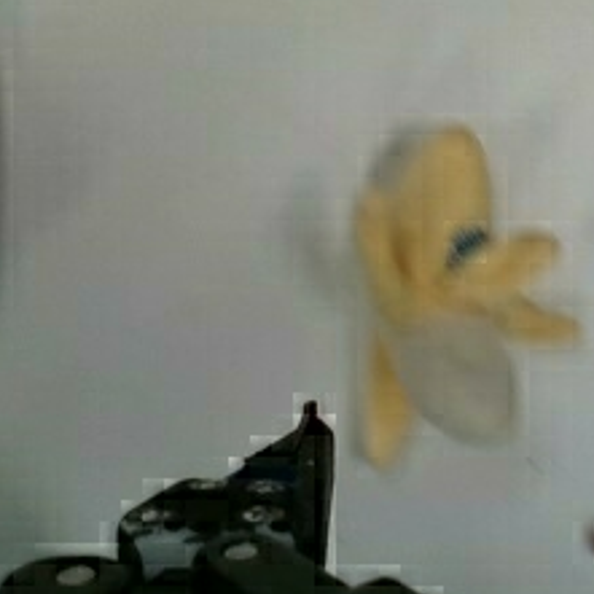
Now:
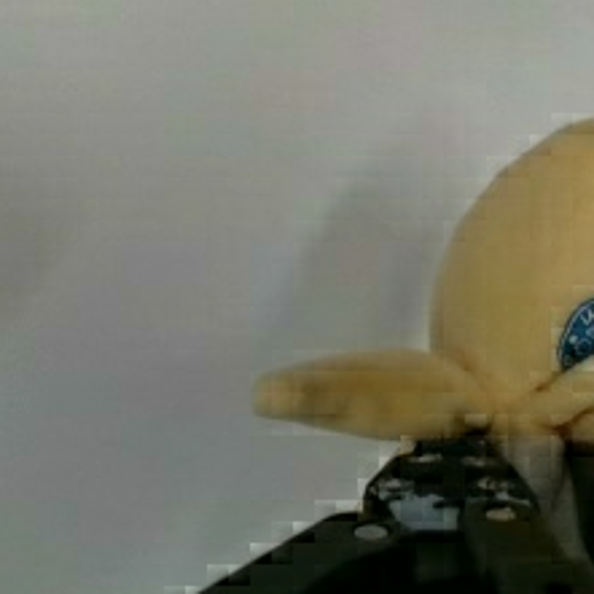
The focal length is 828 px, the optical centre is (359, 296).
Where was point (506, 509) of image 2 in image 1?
on the gripper
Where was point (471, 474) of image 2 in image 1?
on the gripper
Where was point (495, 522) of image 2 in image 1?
on the gripper
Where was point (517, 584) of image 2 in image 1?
on the gripper
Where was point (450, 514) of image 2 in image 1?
on the gripper
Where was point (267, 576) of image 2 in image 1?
on the gripper
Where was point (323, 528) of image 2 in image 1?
on the gripper
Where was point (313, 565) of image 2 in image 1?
on the gripper
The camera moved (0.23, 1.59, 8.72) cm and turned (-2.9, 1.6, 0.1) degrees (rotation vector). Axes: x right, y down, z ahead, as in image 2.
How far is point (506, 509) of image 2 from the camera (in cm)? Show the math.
Same point in image 1: it moves with the camera, so can't triangulate
Depth by eye ≈ 11.7 cm
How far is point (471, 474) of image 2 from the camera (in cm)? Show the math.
Same point in image 1: it moves with the camera, so can't triangulate
Depth by eye ≈ 13.1 cm
